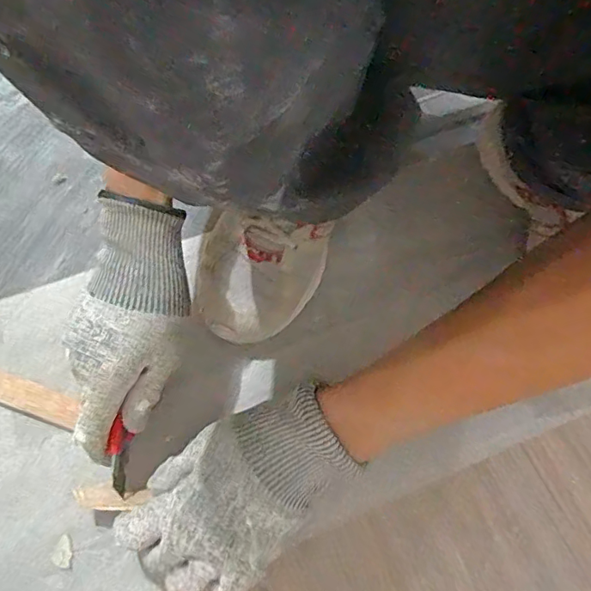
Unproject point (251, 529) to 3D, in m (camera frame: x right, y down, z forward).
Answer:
(-0.028, 0.148, 0.318)

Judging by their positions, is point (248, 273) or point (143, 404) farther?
point (248, 273)

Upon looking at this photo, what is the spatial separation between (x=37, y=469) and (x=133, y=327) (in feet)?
0.549

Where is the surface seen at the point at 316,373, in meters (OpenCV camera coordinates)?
(0.019, 0.069, 0.448)

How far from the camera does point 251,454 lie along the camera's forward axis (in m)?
0.318

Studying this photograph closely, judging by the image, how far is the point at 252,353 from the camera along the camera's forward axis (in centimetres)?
45.5

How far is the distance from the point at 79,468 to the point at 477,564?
314 millimetres

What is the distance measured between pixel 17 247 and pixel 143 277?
249 millimetres

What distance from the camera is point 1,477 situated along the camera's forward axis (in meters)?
0.411

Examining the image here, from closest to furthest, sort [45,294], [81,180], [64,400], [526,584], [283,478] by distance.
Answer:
1. [283,478]
2. [526,584]
3. [64,400]
4. [45,294]
5. [81,180]

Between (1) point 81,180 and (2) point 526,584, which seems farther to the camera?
(1) point 81,180

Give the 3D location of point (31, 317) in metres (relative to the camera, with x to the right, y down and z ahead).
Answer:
(-0.253, 0.021, 0.482)

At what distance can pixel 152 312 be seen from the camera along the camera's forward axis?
1.167 feet

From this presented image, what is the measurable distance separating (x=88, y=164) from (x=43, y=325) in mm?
201

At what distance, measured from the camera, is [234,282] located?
1.448ft

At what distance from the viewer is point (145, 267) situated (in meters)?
0.357

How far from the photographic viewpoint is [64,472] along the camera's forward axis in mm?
406

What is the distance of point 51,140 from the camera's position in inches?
23.28

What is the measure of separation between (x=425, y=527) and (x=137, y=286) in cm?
28.0

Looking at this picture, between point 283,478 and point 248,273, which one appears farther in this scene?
point 248,273

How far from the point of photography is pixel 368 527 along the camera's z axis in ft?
1.251

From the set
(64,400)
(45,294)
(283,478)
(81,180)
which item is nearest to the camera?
(283,478)

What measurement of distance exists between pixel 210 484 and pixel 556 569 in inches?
10.29
